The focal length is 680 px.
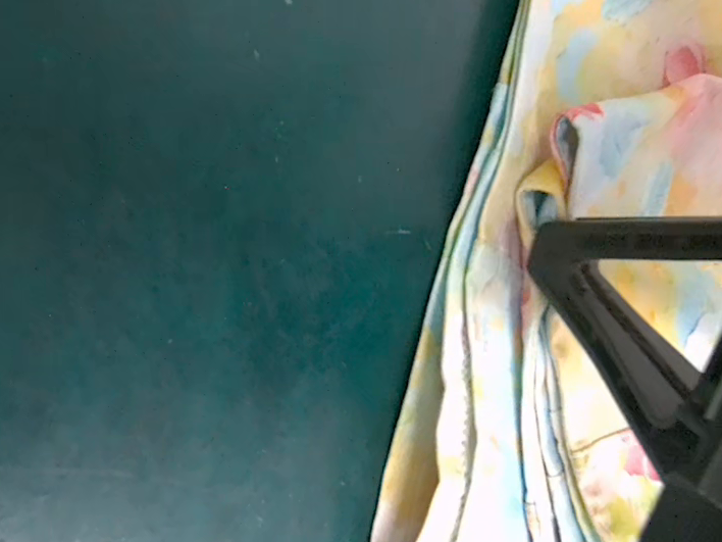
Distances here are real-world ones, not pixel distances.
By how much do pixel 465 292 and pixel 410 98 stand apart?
0.050m

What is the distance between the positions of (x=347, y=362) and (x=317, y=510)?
36mm

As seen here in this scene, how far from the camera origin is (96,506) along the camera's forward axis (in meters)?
0.134

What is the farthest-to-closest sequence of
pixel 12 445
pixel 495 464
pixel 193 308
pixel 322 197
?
pixel 495 464
pixel 322 197
pixel 193 308
pixel 12 445

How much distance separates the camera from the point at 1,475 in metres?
0.122

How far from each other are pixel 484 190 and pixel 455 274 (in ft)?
0.077

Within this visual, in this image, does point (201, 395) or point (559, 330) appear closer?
point (201, 395)

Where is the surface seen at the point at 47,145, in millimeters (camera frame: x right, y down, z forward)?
(-59, -21, 129)

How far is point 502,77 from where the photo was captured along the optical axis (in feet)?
0.672

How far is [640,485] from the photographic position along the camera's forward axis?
200 millimetres

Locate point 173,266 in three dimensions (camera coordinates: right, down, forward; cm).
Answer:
(-4.0, 0.0, 14.5)

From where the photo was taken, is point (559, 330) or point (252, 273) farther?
point (559, 330)

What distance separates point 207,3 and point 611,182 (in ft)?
0.418

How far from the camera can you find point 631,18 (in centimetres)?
22.9

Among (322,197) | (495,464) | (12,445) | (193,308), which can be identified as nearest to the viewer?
(12,445)

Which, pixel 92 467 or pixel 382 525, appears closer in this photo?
pixel 92 467

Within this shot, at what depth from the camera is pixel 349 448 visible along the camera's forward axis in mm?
176

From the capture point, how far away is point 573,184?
0.672 feet

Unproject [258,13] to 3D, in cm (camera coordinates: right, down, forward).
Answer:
(-2.3, -5.2, 15.8)

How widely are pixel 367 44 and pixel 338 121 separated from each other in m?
0.020

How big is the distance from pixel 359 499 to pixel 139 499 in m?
0.062

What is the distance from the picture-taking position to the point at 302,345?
0.166 m

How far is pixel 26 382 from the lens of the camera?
12.5cm
